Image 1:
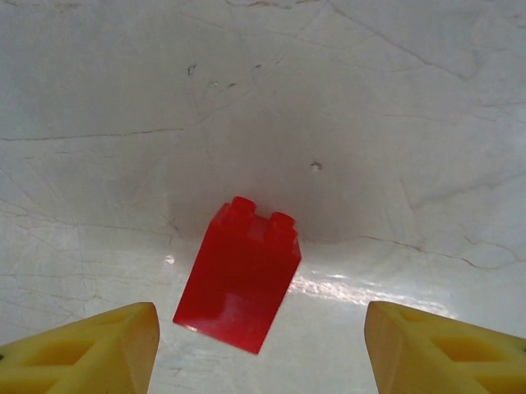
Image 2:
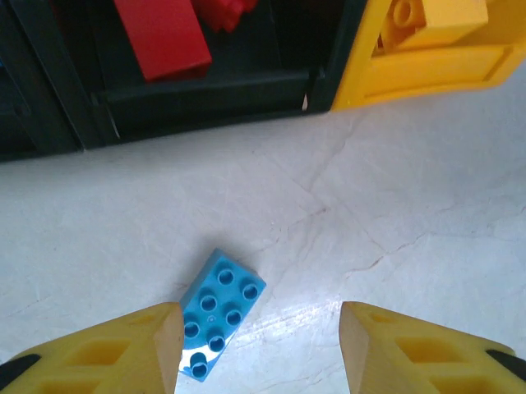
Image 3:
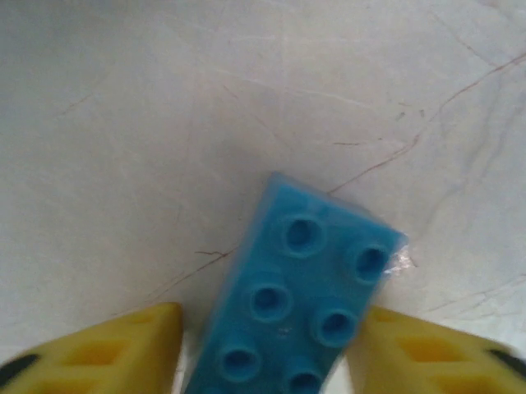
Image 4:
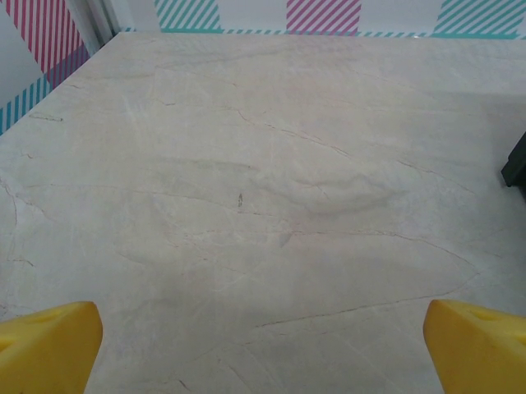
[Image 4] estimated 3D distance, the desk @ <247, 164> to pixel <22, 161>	17.8 cm
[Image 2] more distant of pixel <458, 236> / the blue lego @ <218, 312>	Pixel <458, 236>
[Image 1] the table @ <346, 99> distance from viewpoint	12.2 cm
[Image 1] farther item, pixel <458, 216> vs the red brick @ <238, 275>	Pixel <458, 216>
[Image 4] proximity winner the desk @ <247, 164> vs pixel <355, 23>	The desk @ <247, 164>
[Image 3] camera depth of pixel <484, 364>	5.8 cm
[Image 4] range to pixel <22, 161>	25.0 cm
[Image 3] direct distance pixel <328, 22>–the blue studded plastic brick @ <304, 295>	6.5 cm
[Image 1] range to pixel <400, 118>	12.2 cm
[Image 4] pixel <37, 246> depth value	19.4 cm
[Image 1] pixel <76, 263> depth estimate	14.1 cm
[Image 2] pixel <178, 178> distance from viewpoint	18.1 cm
